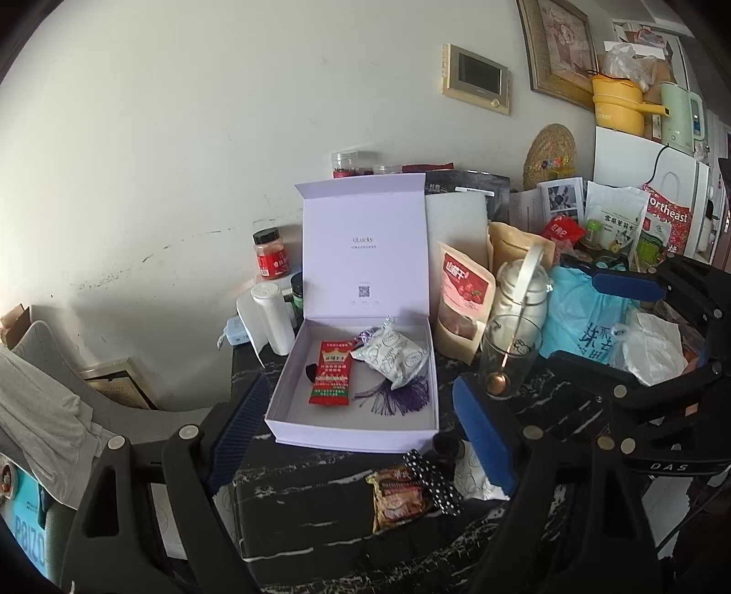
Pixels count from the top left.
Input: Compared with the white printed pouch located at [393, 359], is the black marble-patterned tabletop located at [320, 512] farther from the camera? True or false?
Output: false
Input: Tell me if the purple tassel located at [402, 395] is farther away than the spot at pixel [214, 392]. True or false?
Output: false
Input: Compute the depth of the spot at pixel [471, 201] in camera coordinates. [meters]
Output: approx. 0.467 meters
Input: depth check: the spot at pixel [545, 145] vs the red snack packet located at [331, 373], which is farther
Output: the spot at pixel [545, 145]
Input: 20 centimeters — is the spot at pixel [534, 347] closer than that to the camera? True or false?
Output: false
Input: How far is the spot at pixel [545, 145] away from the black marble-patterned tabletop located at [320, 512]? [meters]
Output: approx. 0.908 meters
